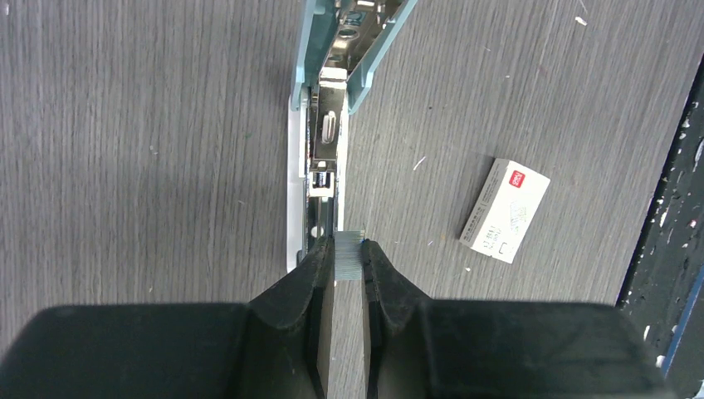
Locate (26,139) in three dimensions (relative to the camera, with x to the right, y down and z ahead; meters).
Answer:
(-0.145, -0.028, 0.158)

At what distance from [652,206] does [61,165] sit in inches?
13.92

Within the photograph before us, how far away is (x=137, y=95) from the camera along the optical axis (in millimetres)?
164

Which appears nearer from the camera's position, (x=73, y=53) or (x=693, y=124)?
(x=73, y=53)

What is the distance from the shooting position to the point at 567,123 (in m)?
0.217

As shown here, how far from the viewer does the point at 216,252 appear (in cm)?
18.8

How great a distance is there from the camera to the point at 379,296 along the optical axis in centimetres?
8.4

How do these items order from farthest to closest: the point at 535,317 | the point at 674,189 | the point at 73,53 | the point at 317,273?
the point at 674,189
the point at 73,53
the point at 317,273
the point at 535,317

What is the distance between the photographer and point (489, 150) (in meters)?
0.210

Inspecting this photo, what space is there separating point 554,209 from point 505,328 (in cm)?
23.0

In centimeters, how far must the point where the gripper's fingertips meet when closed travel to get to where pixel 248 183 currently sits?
6.7

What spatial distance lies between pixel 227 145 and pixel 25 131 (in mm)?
86

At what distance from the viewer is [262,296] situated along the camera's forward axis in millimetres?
85

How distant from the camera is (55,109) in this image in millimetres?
158

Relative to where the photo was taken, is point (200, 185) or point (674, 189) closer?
point (200, 185)

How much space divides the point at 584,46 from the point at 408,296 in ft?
0.685

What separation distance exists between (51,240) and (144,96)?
0.271ft

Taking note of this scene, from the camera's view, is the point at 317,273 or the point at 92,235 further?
the point at 92,235

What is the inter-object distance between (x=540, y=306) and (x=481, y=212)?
18.1cm

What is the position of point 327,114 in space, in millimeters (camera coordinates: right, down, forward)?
(-10, -35, 144)

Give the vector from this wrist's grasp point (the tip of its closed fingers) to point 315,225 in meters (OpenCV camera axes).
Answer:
(-0.015, -0.006, 0.026)

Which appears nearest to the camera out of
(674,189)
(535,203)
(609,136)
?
(535,203)

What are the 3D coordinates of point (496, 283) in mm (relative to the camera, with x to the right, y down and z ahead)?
(94, 53, 233)

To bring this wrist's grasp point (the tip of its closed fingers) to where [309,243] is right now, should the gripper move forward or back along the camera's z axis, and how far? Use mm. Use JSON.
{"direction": "forward", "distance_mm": 31}

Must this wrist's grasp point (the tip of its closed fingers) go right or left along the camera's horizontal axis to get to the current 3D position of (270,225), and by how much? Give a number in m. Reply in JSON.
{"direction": "left", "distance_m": 0.041}

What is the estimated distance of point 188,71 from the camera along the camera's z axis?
0.546 ft

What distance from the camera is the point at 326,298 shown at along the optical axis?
0.363 feet
